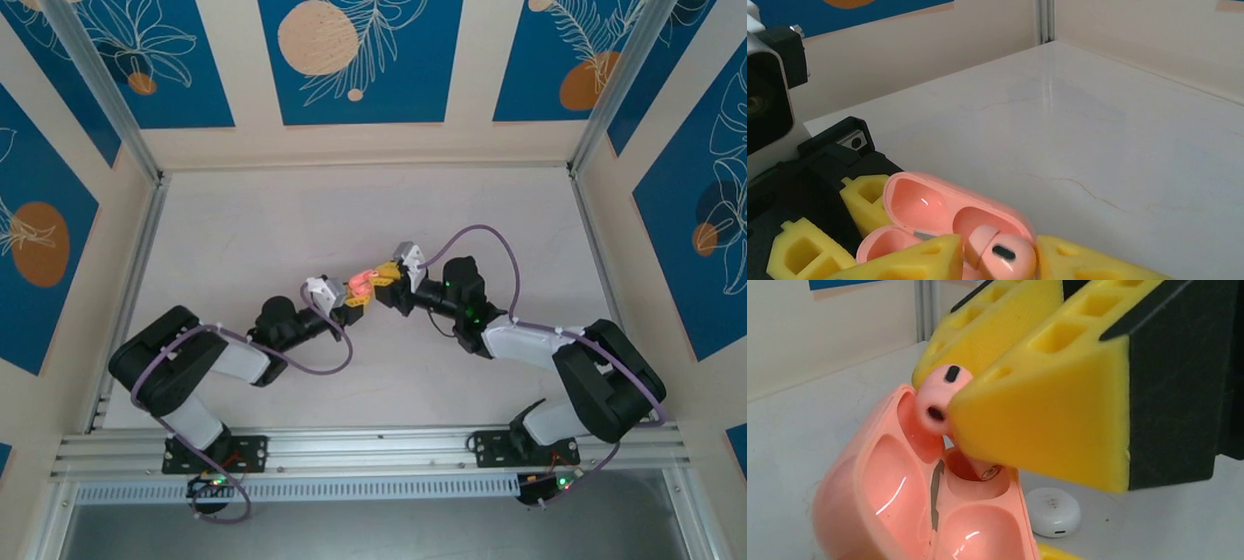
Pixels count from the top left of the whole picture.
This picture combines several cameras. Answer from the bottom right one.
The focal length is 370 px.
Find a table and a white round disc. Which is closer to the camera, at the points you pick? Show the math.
Table: pixel (750, 484), depth ≈ 35.0 cm
White round disc: pixel (1053, 512), depth ≈ 29.7 cm
Compare the depths: 29.7 < 35.0
Answer: white round disc
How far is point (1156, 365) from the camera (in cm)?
7.2
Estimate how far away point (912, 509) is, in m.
0.067
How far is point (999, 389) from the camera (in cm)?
7.6
